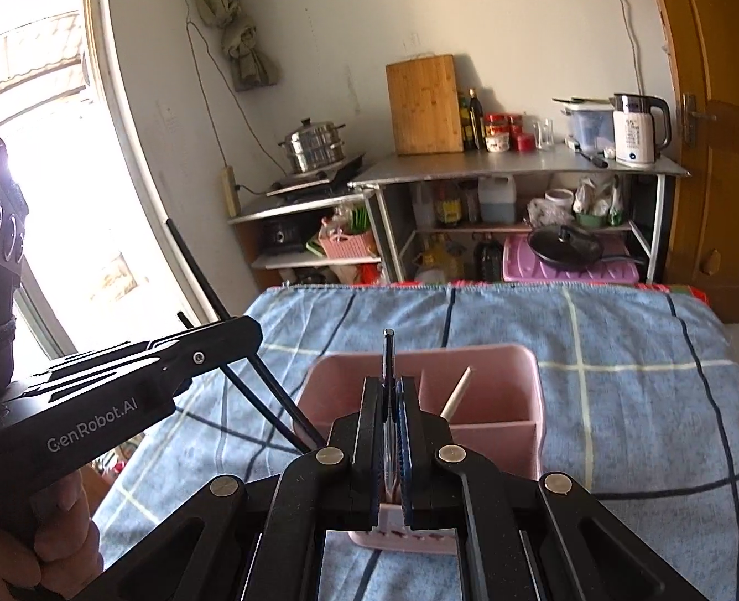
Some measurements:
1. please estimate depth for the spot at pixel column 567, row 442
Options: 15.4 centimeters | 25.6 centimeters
25.6 centimeters
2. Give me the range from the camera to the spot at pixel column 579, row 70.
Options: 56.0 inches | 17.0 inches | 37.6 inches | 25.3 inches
37.6 inches
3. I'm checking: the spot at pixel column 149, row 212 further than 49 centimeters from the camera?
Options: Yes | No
Yes
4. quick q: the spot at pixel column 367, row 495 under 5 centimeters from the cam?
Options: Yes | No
No
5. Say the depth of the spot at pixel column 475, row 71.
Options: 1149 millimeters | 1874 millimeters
1149 millimeters
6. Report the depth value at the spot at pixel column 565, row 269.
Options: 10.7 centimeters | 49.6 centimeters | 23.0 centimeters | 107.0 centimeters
107.0 centimeters
